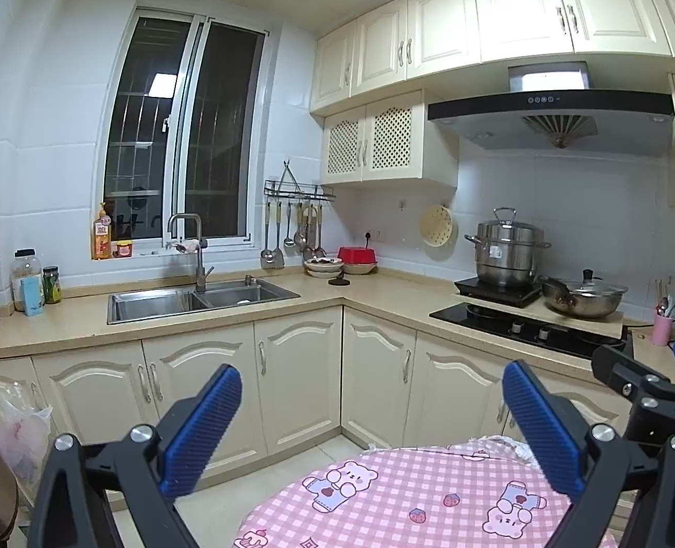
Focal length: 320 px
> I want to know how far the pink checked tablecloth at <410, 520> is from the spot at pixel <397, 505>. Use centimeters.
My estimate is 3.7 centimeters.
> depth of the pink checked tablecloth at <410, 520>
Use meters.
The pink checked tablecloth at <410, 520> sits about 0.373 meters away.
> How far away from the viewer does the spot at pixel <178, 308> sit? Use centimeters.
Approximately 121.7 centimeters.
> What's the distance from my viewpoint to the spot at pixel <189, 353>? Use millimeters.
1007 millimeters, roughly.
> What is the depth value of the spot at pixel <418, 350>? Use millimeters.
It's 1119 millimeters away.
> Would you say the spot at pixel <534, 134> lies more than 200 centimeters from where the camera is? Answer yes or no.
No
